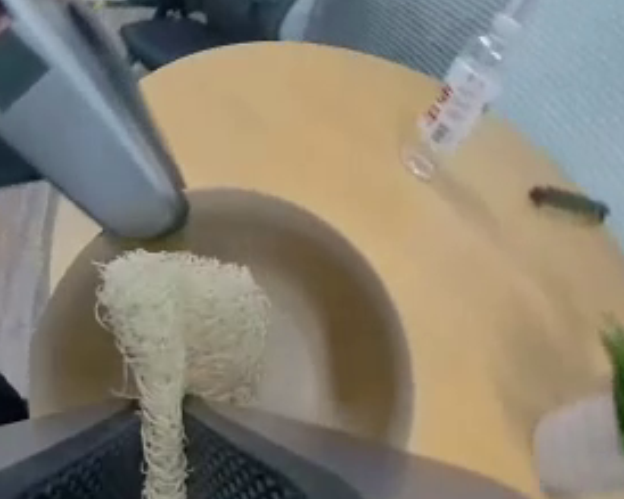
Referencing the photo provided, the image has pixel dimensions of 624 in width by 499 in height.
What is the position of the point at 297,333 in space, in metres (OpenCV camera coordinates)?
(-0.004, 0.029, 0.119)

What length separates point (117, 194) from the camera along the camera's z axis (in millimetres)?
81

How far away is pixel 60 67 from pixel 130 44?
4.246 ft

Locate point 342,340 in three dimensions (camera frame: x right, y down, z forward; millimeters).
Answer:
(10, 27, 107)

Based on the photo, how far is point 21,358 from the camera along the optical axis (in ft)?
2.17

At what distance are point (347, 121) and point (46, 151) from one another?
511mm

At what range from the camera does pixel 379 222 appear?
418mm

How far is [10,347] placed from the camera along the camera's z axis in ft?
2.16

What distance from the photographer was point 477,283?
417 mm

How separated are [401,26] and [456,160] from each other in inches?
39.48

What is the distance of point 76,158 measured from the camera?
7.1cm

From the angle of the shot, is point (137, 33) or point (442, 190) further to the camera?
point (137, 33)

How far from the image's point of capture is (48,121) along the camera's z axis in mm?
63

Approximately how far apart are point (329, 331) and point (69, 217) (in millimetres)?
251

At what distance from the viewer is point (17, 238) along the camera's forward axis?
2.678ft

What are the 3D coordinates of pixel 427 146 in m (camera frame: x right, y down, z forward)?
(0.156, -0.131, 0.468)

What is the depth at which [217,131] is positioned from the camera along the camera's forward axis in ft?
1.35

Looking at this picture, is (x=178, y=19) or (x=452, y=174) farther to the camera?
(x=178, y=19)

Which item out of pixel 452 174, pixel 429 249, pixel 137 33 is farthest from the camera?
pixel 137 33

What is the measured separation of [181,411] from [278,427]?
0.099ft

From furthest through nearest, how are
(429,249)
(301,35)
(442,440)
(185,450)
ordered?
(301,35) > (429,249) > (442,440) > (185,450)

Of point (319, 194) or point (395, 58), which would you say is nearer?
point (319, 194)

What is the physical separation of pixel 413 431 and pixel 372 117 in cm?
46.0
